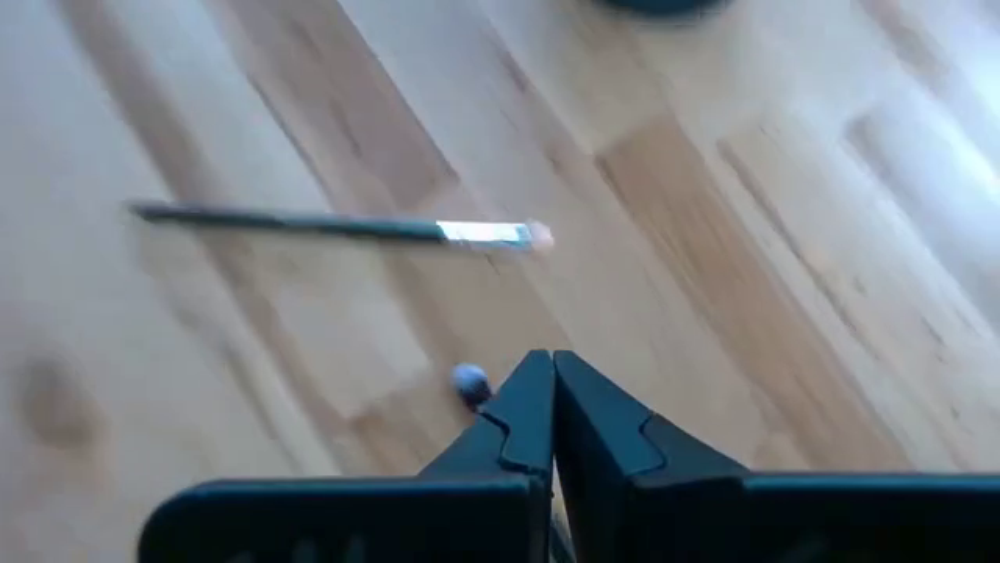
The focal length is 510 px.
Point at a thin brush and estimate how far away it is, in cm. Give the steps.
Pixel: (466, 233)
Opposite edges: (137, 215), (551, 237)
Apparent span = √((551 − 137)² + (237 − 215)²) = 415 px
Real span ≈ 14.2 cm
Depth = focal length × real span ÷ apparent span = 510 × 14.2 ÷ 415 = 17.5 cm
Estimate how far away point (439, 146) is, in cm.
18.3
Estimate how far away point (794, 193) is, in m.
0.188
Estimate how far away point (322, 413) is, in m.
0.165
